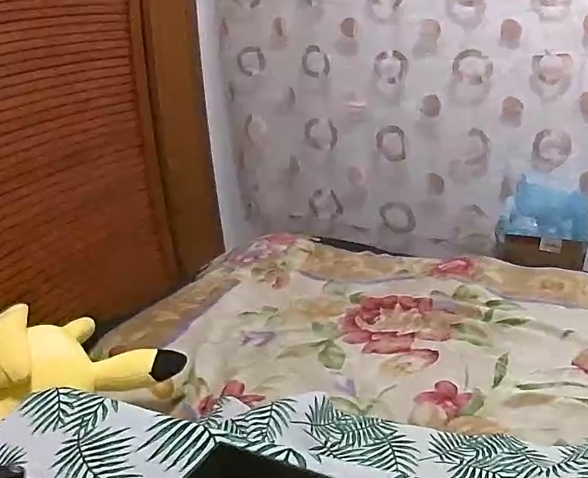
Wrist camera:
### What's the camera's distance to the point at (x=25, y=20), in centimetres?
~96.9 cm

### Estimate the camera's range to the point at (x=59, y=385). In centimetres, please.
~71.9 cm

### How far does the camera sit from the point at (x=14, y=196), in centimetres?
~100.5 cm

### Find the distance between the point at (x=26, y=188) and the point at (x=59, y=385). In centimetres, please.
~52.2 cm

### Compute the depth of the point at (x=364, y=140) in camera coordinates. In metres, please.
~2.120 m

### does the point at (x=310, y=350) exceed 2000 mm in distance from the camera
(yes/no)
no

